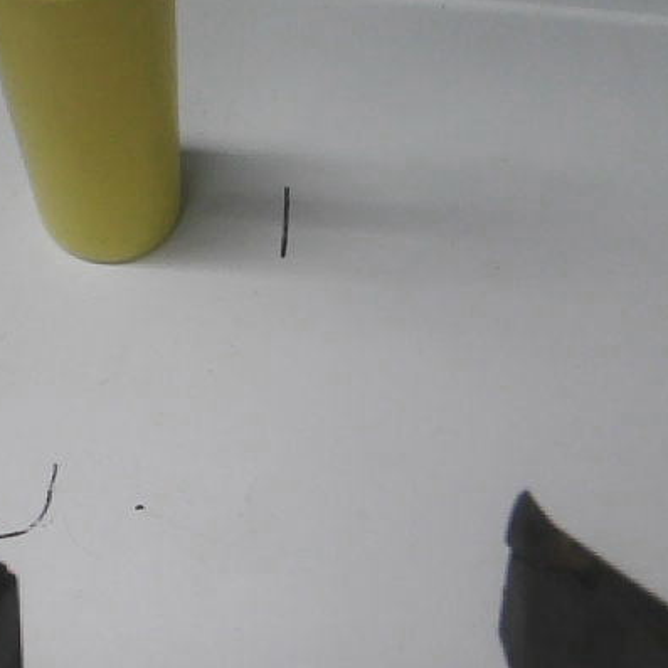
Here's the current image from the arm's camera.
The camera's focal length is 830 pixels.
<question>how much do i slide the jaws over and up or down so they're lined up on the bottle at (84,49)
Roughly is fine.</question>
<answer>Left by 0.05 m, then up by 0.07 m.</answer>
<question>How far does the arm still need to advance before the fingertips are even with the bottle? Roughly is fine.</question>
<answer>0.16 m.</answer>
